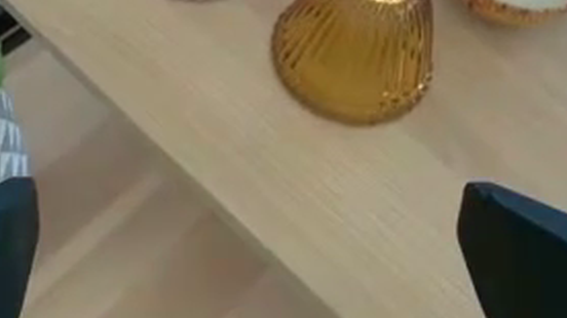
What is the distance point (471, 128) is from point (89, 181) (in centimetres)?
23.1

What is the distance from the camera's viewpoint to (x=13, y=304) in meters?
0.093

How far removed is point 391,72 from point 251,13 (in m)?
0.070

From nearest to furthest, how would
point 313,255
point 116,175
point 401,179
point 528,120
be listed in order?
point 313,255
point 401,179
point 528,120
point 116,175

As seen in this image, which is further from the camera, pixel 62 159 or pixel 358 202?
pixel 62 159

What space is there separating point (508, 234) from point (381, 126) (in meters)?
0.187

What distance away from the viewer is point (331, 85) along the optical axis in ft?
0.893

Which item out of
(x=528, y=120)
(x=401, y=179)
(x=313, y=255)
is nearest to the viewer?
(x=313, y=255)

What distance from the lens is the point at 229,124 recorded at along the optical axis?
10.67 inches

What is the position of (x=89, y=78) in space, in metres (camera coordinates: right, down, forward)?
(-0.081, -0.033, 0.268)

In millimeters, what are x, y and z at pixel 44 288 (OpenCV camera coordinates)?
(-137, 74, 374)

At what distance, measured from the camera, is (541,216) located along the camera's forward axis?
0.097m

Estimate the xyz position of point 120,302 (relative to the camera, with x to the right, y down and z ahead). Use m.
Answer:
(-0.094, 0.082, 0.379)

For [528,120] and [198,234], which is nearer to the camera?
[528,120]

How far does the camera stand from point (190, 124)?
268 mm

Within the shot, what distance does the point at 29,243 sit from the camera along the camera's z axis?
0.333ft

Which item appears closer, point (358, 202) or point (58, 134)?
point (358, 202)

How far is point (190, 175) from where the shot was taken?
0.258 m

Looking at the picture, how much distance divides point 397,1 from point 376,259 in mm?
96

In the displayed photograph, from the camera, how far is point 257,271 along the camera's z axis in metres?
0.402

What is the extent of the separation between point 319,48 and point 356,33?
0.017 meters

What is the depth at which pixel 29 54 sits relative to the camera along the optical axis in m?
0.440

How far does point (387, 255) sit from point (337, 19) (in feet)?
0.298
